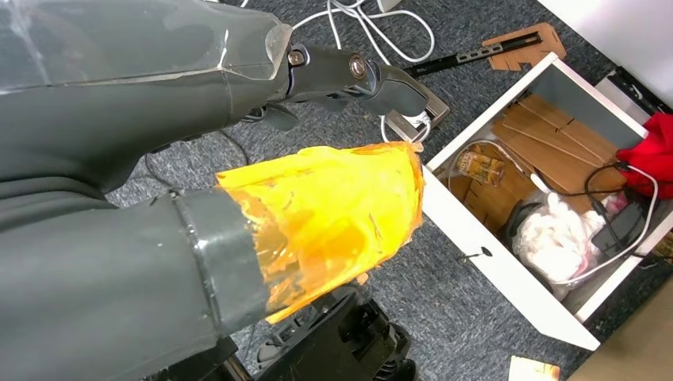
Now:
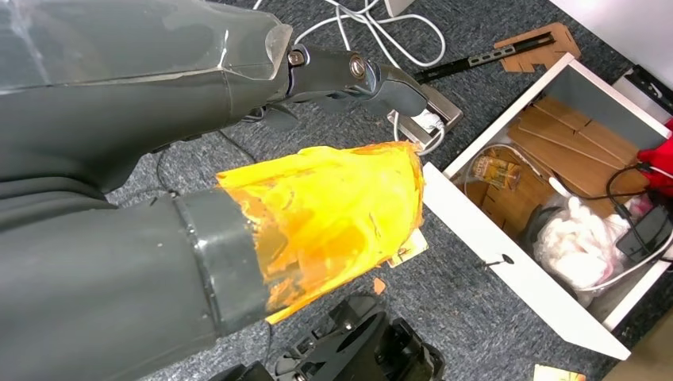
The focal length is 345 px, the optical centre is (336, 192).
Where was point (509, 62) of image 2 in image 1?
[497, 60]
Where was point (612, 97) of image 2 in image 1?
[593, 97]
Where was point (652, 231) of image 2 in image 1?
[626, 227]
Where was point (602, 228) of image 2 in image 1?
[579, 223]
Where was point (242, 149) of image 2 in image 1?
[231, 139]
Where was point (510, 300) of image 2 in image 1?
[490, 293]
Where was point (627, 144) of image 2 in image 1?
[606, 143]
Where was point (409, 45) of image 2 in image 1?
[398, 41]
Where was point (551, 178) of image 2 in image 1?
[532, 174]
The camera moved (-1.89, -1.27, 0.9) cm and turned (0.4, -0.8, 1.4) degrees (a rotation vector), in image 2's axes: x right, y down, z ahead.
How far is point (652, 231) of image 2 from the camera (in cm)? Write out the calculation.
Same point in image 1: (626, 227)
Lens distortion: small
Corrected for the turn = (626, 227) rotated by (-0.4, 0.8, -1.4) degrees = (635, 223)
Parallax in x = 635 − 652 = -17 px
Pixels from centre = 635 − 336 = 299 px
Depth = (focal length × move right − pixels from centre × move ahead) / parallax = (345 × (-1.89) − 299 × 0.9) / (-17) = (-652.05 − 269.1) / (-17) = -921.15 / (-17) = 54.2 cm
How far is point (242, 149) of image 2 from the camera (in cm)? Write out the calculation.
Same point in image 1: (231, 139)
Lens distortion: small
Corrected for the turn = (231, 139) rotated by (-0.4, 0.8, -1.4) degrees = (235, 144)
Parallax in x = 235 − 242 = -7 px, too small to triangulate
Depth ≈ 74.1 cm
